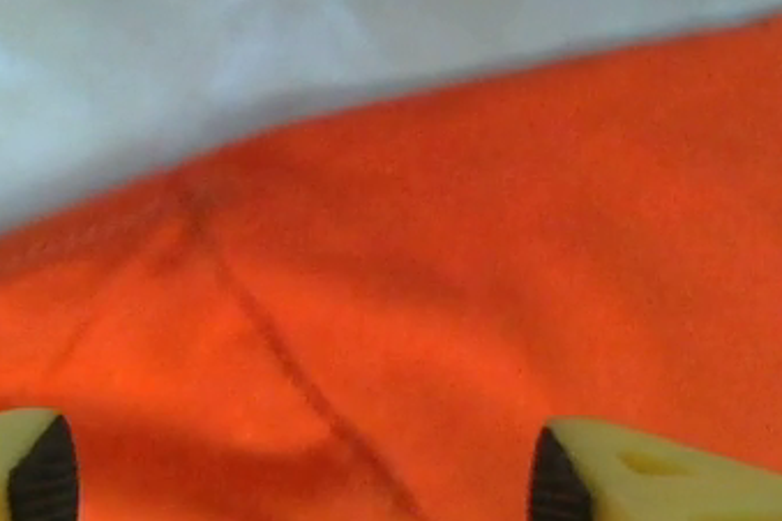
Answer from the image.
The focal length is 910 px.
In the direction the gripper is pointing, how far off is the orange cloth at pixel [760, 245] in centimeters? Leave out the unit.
7.3
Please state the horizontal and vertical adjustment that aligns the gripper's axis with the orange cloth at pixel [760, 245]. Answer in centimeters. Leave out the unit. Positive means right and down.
[8.5, 2.1]
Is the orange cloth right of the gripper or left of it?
right
